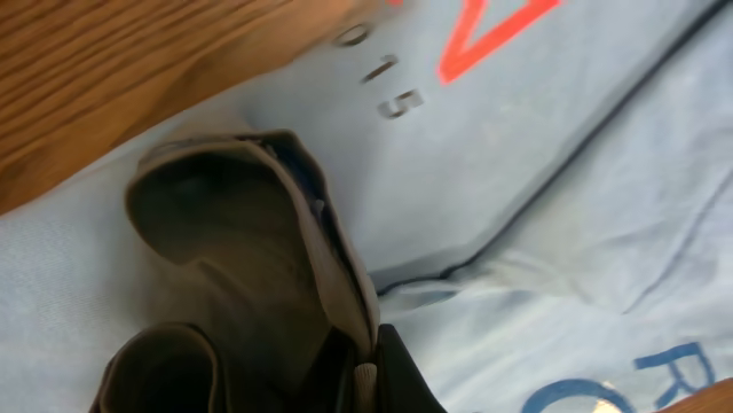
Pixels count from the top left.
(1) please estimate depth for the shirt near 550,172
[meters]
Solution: Measured from the camera, the shirt near 550,172 is 0.160 meters away.
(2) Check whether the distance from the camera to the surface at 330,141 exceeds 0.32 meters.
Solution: Nope.
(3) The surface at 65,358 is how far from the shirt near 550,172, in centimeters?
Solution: Measured point to point, the shirt near 550,172 and the surface at 65,358 are 22.3 centimeters apart.
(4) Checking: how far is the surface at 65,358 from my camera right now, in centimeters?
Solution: Measured from the camera, the surface at 65,358 is 15.8 centimeters away.
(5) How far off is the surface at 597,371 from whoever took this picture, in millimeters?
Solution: The surface at 597,371 appears at a camera distance of 189 millimeters.
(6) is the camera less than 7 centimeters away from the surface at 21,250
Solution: Nope.
